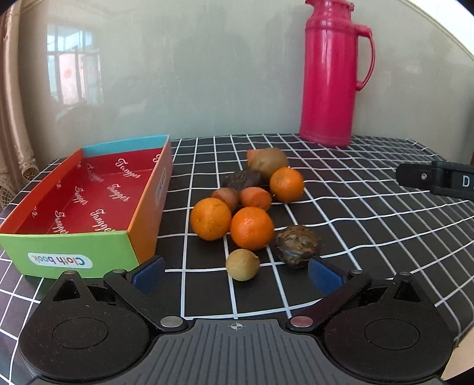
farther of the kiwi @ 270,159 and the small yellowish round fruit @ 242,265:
The kiwi
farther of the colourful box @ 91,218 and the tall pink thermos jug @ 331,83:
The tall pink thermos jug
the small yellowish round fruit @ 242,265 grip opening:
2.5 cm
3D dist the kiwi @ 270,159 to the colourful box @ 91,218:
24.2 cm
